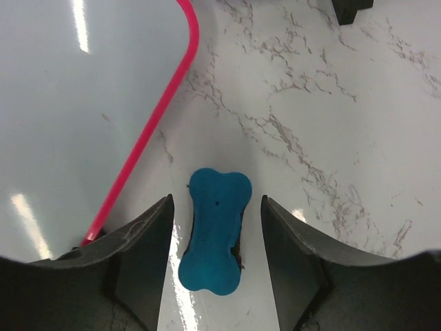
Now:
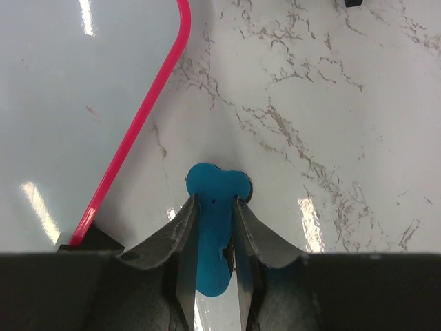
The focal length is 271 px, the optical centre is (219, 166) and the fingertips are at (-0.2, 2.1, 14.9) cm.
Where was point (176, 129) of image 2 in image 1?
[182, 136]
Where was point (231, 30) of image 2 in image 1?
[234, 45]
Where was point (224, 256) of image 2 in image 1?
[233, 254]
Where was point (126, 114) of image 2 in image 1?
[138, 122]
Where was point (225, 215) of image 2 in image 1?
[230, 216]
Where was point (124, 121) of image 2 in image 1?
[136, 128]
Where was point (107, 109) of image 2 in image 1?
[120, 117]
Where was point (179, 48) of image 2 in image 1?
[188, 61]
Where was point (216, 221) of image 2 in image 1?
[222, 221]
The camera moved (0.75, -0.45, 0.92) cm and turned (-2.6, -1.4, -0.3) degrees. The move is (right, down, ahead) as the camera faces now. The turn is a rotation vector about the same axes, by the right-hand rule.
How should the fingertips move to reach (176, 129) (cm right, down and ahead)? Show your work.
Match in image 1: (182, 136)
Lens distortion: small
With the camera's turn undone = (182, 136) rotated by (2.6, 1.4, 0.3) degrees = (189, 123)
Disparity in x = 189 - 176 = 13 px
Pixels from centre = 189 - 219 = -30 px
Depth = (focal length * move right - pixels from centre * move ahead) / disparity = (271 * 0.75 - (-30) * 0.92) / 13 = (203.25 - (-27.6)) / 13 = 230.85 / 13 = 17.8 cm
Right of the camera = (x - centre x) * depth / focal length = (176 - 219) * 17.8 / 271 = -2.8 cm
Down from the camera = (y - centre y) * depth / focal length = (129 - 166) * 17.8 / 271 = -2.4 cm
Offset = (right, down, depth) - fingertips = (-2.8, -2.4, 17.8) - (-0.2, 2.1, 14.9) = (-2.6, -4.5, 2.9) cm
Between the fingers? no
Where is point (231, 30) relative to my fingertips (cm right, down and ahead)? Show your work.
Match in image 1: (234, 45)
Lens distortion: small
With the camera's turn undone = (234, 45) rotated by (2.6, 1.4, 0.3) degrees = (242, 30)
Disparity in x = 242 - 231 = 11 px
Pixels from centre = 242 - 219 = 23 px
Depth = (focal length * move right - pixels from centre * move ahead) / disparity = (271 * 0.75 - 23 * 0.92) / 11 = (203.25 - 21.16) / 11 = 182.09 / 11 = 16.6 cm
Right of the camera = (x - centre x) * depth / focal length = (231 - 219) * 16.6 / 271 = 0.7 cm
Down from the camera = (y - centre y) * depth / focal length = (30 - 166) * 16.6 / 271 = -8.3 cm
Offset = (right, down, depth) - fingertips = (0.7, -8.3, 16.6) - (-0.2, 2.1, 14.9) = (0.9, -10.4, 1.7) cm
Between the fingers? no
